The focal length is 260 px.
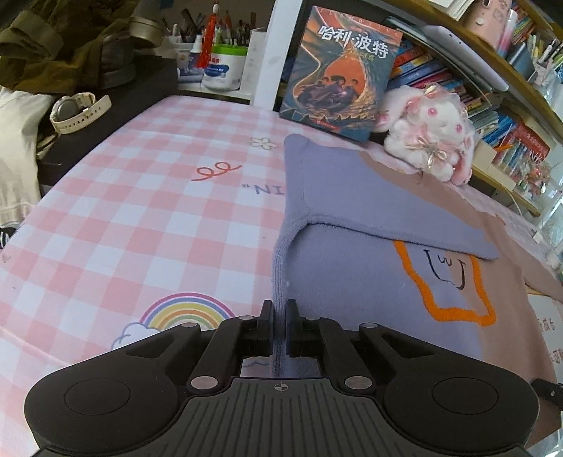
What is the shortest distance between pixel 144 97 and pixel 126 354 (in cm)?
41.6

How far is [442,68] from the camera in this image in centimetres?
40.3

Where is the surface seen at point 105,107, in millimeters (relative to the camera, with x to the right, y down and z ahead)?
(-227, -174, 248)

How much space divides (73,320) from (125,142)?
239 mm

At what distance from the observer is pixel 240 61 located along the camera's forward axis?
1.423ft

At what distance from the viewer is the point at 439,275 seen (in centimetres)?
23.1

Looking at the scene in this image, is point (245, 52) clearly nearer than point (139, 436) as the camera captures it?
No

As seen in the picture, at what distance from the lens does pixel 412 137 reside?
1.333ft

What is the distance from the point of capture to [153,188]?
9.02 inches

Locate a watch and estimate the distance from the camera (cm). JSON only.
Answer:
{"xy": [75, 110], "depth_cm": 24.1}

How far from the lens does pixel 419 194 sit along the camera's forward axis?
33.6 centimetres

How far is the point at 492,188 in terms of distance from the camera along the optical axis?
53.1cm

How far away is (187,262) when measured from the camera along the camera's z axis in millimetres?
185

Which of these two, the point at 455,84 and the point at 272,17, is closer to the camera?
the point at 272,17

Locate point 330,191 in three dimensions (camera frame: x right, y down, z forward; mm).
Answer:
(50, -53, 268)

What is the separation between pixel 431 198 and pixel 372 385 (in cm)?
35.9

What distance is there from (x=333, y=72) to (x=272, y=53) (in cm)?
11.1

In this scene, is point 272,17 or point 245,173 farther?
point 272,17

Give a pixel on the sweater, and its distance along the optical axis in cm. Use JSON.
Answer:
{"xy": [352, 274], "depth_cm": 20.4}
